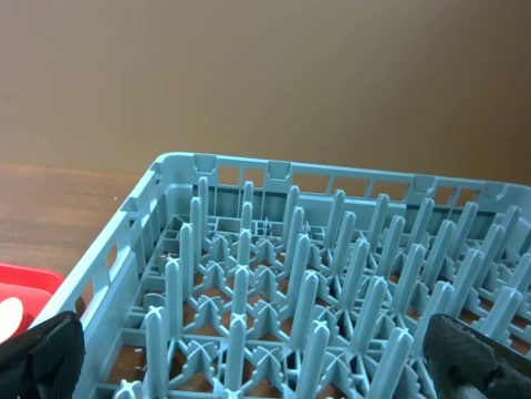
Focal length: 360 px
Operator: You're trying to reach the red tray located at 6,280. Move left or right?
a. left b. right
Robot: a
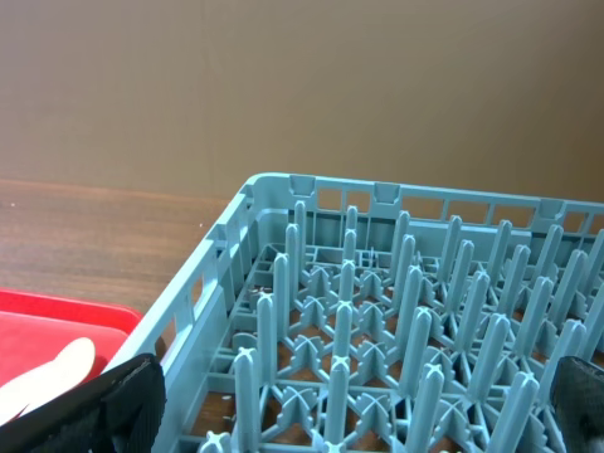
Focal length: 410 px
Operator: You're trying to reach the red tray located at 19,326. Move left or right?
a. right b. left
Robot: b
